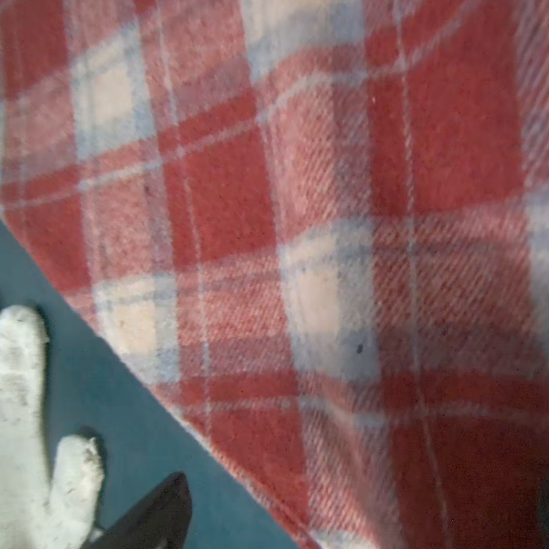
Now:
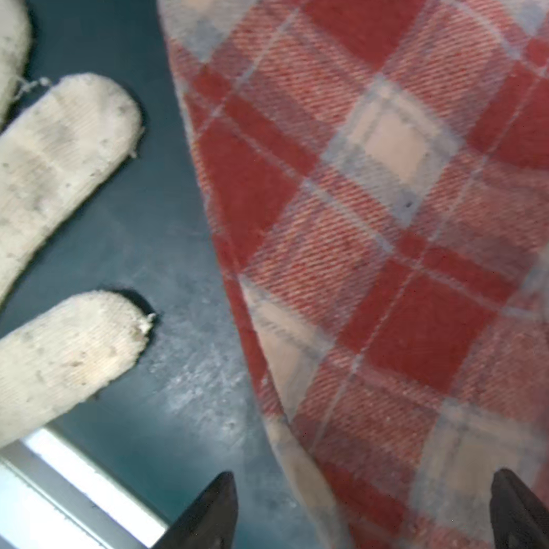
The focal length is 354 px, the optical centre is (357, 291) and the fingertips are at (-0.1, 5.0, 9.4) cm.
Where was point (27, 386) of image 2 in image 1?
[65, 512]
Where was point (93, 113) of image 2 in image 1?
[16, 331]
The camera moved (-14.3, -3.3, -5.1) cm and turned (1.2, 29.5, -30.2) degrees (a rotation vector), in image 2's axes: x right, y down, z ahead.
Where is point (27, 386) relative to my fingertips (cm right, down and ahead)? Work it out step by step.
In image 1: (65, 512)
Lens distortion: small
Corrected for the turn = (65, 512) rotated by (-1.2, -29.5, 30.2) degrees = (-875, 318)
Disparity in x = -875 - 27 = -902 px
Pixels from centre = -875 - 357 = -1232 px
Depth = (focal length * move right - pixels from centre * move ahead) / disparity = (354 * (-14.3) - (-1232) * (-5.1)) / (-902) = (-5062.2 - 6283.2) / (-902) = -11345.4 / (-902) = 12.6 cm
Right of the camera: about -11.9 cm
Down from the camera: about 3.2 cm
Offset = (right, down, depth) - fingertips = (-11.9, 3.2, 12.6) - (-0.1, 5.0, 9.4) = (-11.8, -1.8, 3.2) cm
Between the fingers? no
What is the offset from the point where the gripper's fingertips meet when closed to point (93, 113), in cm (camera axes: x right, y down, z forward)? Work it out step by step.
In image 1: (16, 331)
Lens distortion: small
Corrected for the turn = (16, 331) rotated by (-1.2, -29.5, 30.2) degrees = (-718, -125)
Disparity in x = -718 - 93 = -811 px
Pixels from centre = -718 - 357 = -1075 px
Depth = (focal length * move right - pixels from centre * move ahead) / disparity = (354 * (-14.3) - (-1075) * (-5.1)) / (-811) = (-5062.2 - 5482.5) / (-811) = -10544.7 / (-811) = 13.0 cm
Right of the camera: about -9.8 cm
Down from the camera: about -6.1 cm
Offset = (right, down, depth) - fingertips = (-9.8, -6.1, 13.0) - (-0.1, 5.0, 9.4) = (-9.7, -11.1, 3.6) cm
Between the fingers? no
